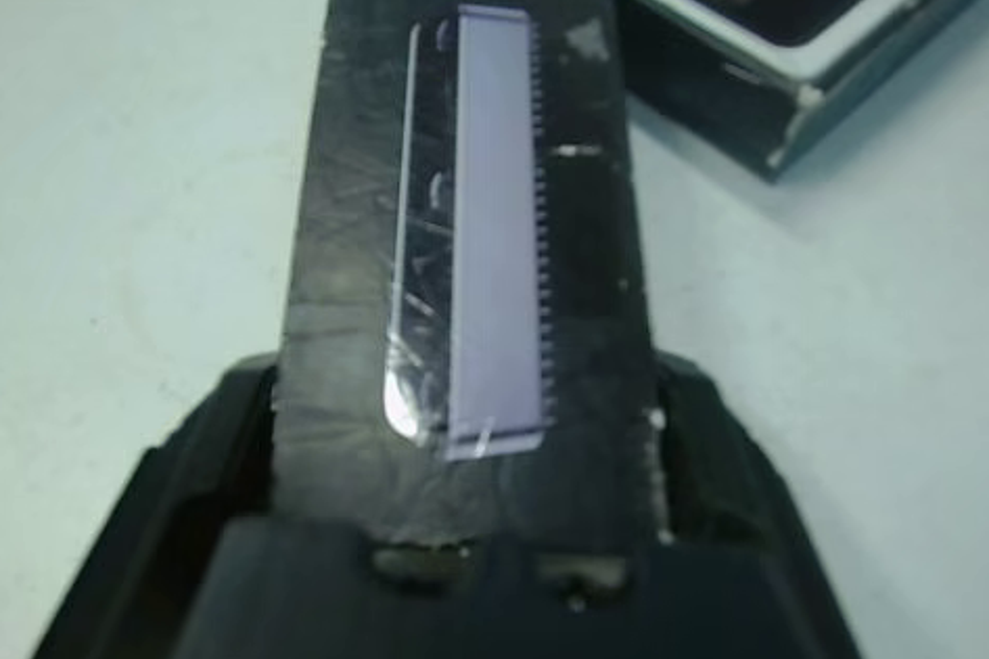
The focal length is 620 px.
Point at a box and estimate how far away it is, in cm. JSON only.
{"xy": [465, 375], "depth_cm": 9.0}
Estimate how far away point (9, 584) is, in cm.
12.3
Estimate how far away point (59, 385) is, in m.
0.137
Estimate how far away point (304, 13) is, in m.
0.165
